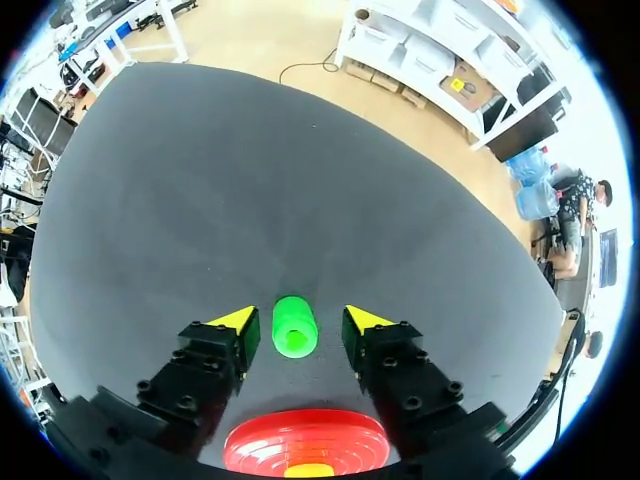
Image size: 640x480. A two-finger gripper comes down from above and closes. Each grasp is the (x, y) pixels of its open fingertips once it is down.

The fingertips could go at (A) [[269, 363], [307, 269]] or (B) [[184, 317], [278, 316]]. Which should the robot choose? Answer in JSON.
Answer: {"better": "A", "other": "finger_hits_object"}

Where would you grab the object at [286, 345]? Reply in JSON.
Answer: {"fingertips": [[257, 321], [330, 318]]}

